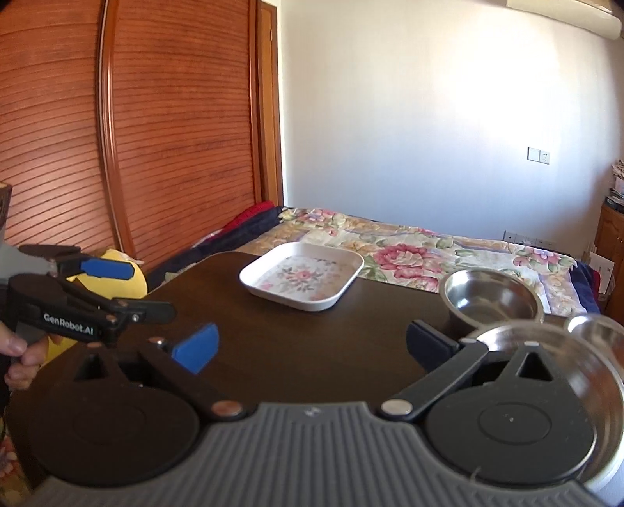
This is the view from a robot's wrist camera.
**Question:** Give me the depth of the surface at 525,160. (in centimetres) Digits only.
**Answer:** 145.1

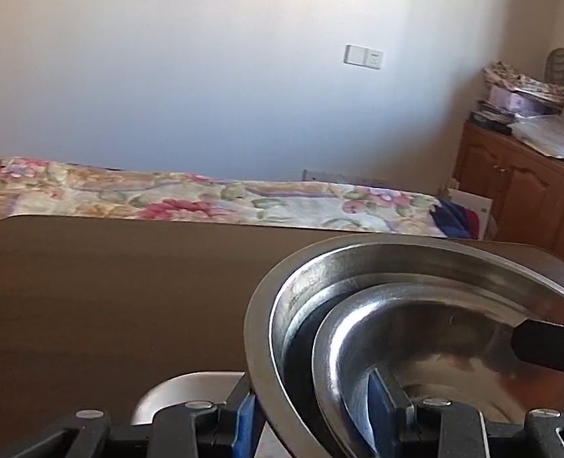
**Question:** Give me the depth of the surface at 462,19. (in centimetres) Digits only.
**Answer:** 209.0

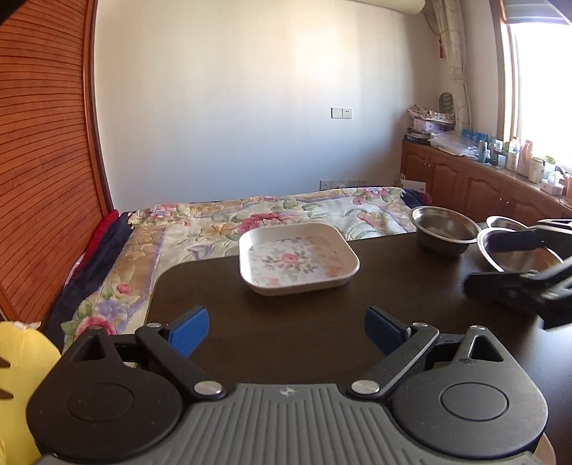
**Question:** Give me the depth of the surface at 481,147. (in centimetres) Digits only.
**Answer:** 131.0

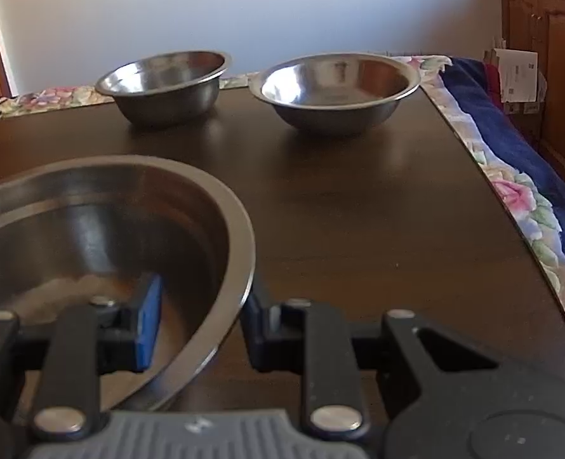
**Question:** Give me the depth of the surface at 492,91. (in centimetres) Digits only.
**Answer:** 116.4

